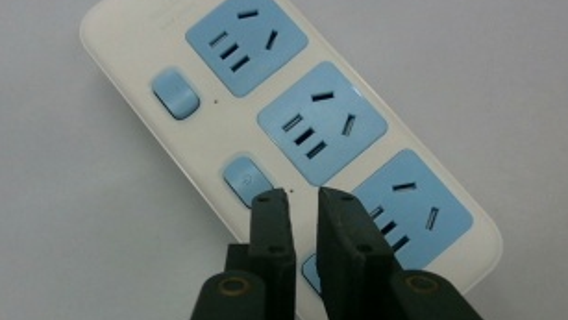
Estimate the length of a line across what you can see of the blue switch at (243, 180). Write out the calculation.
True size ~ 1.1 cm
Edge pixels: (234, 189), (258, 167)
Size in the image = sqrt((258 - 234)**2 + (189 - 167)**2) = 33 px
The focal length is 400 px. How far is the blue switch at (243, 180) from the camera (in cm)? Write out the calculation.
Depth = focal length * true size / size in the image = 400 * 1.1 / 33 = 13.3 cm
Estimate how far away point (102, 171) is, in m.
0.174
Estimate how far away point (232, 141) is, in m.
0.142
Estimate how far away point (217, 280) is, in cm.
7.3
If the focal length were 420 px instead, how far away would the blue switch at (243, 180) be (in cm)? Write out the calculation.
Depth = focal length * true size / size in the image = 420 * 1.1 / 33 = 14.0 cm
